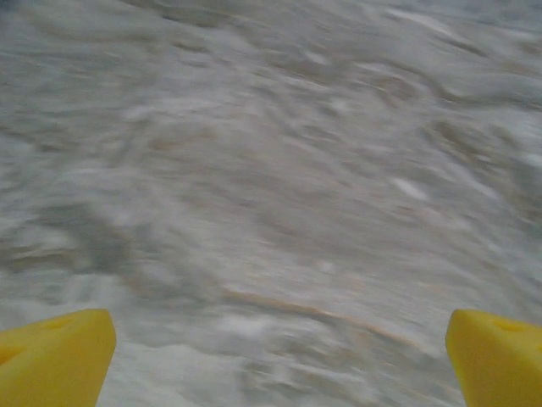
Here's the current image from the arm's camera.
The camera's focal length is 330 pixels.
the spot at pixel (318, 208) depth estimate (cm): 30.2
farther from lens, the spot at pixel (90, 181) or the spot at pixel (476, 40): spot at pixel (476, 40)
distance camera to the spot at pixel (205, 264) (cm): 27.2
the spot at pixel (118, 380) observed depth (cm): 23.5
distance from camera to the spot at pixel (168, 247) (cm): 27.5
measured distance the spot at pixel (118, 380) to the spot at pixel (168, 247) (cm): 10.2
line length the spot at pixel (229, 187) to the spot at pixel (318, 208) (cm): 8.2
